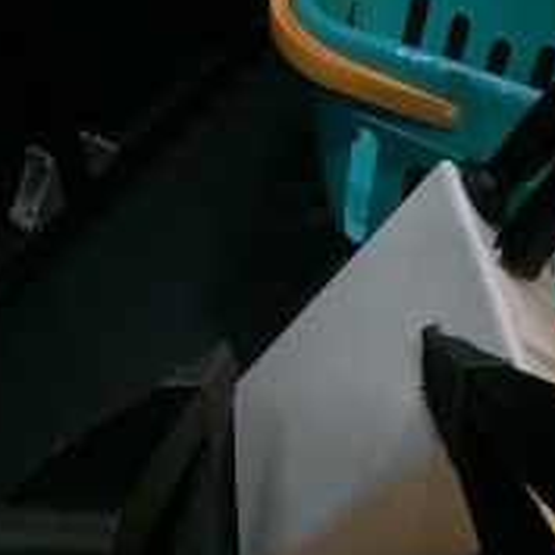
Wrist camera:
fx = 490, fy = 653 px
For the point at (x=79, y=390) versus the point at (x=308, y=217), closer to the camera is the point at (x=79, y=390).
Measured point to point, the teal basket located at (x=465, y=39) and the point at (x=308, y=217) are 15.2 centimetres apart.
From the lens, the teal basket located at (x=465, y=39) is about 34.8 centimetres away.
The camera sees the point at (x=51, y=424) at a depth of 24.8 centimetres.
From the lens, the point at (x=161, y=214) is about 32.4 centimetres away.
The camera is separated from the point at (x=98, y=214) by 32.0 centimetres.
